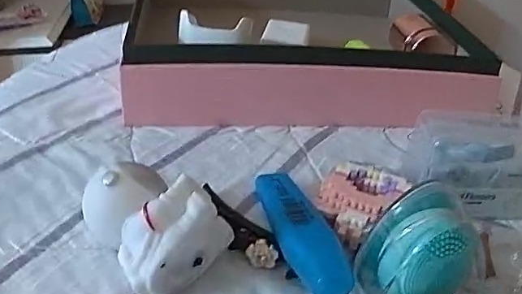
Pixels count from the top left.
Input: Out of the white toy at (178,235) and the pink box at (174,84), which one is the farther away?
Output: the pink box
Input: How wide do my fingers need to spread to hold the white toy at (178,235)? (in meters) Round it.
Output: roughly 0.05 meters
